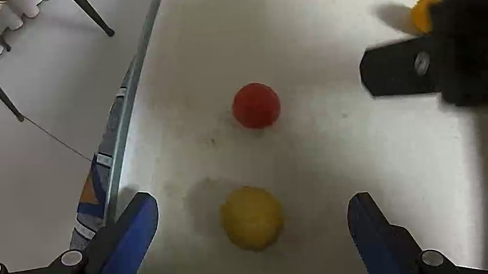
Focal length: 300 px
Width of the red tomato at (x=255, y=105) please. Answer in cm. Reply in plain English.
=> To fit around the red tomato at (x=255, y=105), the fingers should spread 2.2 centimeters.
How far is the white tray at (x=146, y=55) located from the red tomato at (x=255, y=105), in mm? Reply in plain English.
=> Taking depth into account, the white tray at (x=146, y=55) and the red tomato at (x=255, y=105) are 57 millimeters apart.
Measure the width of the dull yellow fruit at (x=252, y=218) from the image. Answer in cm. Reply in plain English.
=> Edge to edge, the dull yellow fruit at (x=252, y=218) spans 2.6 centimeters.
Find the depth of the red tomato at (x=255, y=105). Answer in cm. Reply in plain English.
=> The range from the camera to the red tomato at (x=255, y=105) is 13.2 centimeters.
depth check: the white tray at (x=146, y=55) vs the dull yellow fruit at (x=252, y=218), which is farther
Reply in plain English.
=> For the white tray at (x=146, y=55) versus the dull yellow fruit at (x=252, y=218), the deeper object is the white tray.
